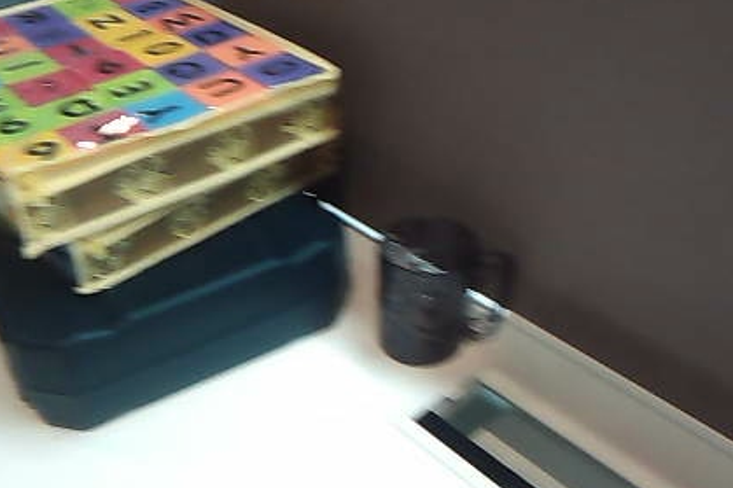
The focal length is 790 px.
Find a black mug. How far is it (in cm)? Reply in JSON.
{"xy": [443, 285], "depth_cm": 59.9}
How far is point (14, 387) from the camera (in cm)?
64.2
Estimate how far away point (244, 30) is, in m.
0.692
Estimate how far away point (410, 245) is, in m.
0.619
